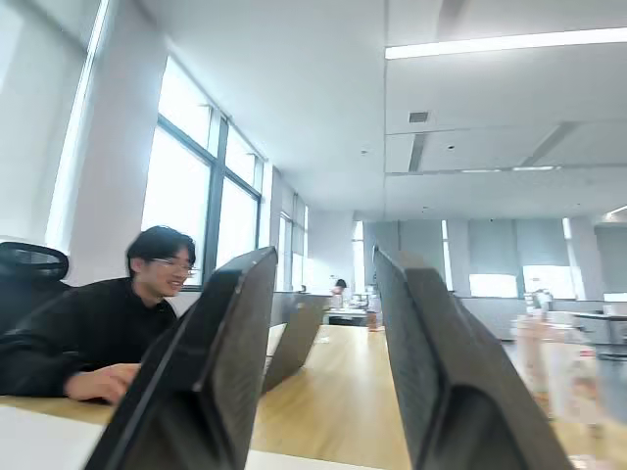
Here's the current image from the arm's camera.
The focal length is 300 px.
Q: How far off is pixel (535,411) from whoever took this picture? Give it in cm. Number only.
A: 5.1
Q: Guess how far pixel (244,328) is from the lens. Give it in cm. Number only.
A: 7.0
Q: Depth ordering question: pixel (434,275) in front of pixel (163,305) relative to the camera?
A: yes
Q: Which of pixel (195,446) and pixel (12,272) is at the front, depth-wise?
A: pixel (195,446)
